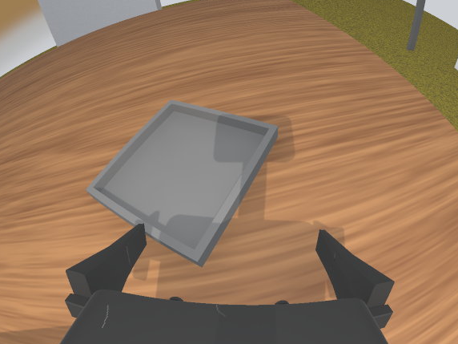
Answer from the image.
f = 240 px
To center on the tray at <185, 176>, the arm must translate left.
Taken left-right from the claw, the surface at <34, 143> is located 28.5 centimetres to the left.
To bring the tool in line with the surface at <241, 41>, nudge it right.
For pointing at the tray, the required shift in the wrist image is up.
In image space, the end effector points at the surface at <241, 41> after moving up.
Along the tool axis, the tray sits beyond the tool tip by 6.1 centimetres.
